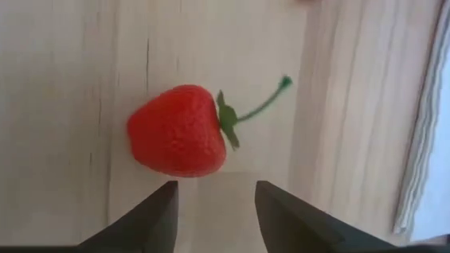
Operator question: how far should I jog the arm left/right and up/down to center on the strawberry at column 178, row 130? Left 1.7 cm; up 2.6 cm
